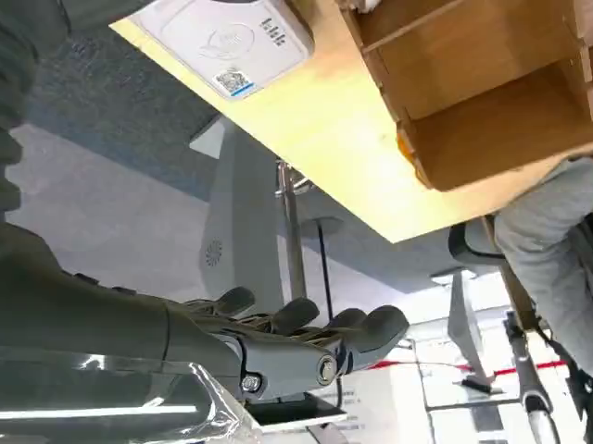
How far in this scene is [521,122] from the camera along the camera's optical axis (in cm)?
25.1

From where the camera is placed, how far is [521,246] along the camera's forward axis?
0.599 meters

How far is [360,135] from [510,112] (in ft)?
0.587

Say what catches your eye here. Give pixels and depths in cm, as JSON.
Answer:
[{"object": "white sensor", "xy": [220, 37], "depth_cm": 26.4}]

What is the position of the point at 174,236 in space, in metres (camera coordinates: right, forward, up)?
(-0.683, 2.227, -0.081)

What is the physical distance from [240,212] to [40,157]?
2.834 feet

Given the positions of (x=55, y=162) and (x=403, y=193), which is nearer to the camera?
(x=403, y=193)

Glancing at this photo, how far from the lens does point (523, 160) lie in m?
0.242

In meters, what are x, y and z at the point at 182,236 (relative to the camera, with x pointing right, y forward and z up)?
(-0.644, 2.236, -0.081)

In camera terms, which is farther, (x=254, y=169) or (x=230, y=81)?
(x=254, y=169)

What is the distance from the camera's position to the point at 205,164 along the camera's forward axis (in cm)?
165.9

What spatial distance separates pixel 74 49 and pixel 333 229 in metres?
1.614

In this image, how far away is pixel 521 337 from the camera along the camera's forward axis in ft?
6.022

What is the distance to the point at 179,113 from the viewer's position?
54.12 inches

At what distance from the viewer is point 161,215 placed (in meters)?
1.999

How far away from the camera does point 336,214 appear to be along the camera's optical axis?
7.229 feet

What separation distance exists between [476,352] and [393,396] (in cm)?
161.5
